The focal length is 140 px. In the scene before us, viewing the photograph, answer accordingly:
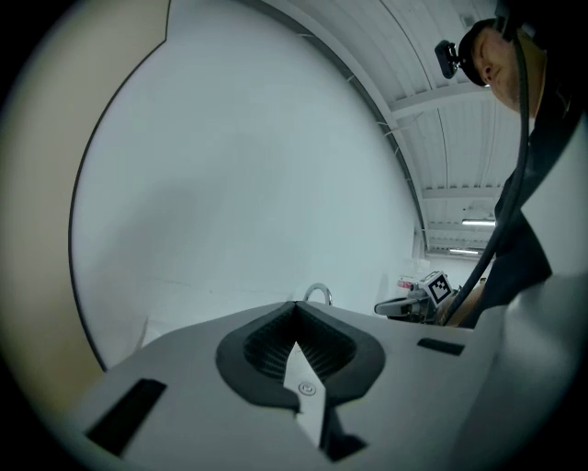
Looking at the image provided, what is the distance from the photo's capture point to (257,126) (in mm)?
449

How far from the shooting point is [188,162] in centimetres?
33.0

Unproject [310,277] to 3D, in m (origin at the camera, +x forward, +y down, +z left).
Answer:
(0.637, 0.197, -0.074)

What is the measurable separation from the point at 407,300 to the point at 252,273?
47.3cm

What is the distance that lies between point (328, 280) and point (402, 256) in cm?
180.0

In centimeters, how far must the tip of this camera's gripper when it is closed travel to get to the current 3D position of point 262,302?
45.4

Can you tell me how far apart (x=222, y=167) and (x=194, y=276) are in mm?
351

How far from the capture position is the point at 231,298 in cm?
42.8

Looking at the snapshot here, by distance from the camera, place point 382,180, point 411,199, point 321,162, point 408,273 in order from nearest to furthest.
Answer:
point 321,162, point 408,273, point 382,180, point 411,199

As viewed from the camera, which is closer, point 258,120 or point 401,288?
point 258,120

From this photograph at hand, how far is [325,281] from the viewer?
706 mm

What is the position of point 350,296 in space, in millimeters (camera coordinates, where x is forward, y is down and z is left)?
(869, 418, -383)

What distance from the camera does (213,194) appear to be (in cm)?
38.5

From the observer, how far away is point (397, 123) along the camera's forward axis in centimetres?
108.3

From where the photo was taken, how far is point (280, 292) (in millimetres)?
542

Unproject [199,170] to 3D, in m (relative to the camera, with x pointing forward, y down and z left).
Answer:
(0.353, -0.198, 0.288)

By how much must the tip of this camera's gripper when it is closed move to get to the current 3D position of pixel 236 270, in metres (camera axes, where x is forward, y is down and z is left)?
(0.329, 0.065, 0.202)

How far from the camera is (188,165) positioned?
33.1cm

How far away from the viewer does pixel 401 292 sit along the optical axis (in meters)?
0.959

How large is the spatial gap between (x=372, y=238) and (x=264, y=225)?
3.031 ft

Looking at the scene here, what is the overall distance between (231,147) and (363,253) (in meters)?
0.995

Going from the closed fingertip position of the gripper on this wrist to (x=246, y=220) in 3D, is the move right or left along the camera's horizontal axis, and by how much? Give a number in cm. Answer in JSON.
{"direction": "left", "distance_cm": 17.0}

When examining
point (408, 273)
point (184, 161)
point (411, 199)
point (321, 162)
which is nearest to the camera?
point (184, 161)

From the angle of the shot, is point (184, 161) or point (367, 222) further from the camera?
point (367, 222)

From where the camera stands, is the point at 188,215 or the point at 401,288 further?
the point at 401,288

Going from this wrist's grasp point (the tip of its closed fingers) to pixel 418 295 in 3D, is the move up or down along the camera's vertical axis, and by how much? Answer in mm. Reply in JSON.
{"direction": "down", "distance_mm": 94}

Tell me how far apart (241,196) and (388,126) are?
1852 mm
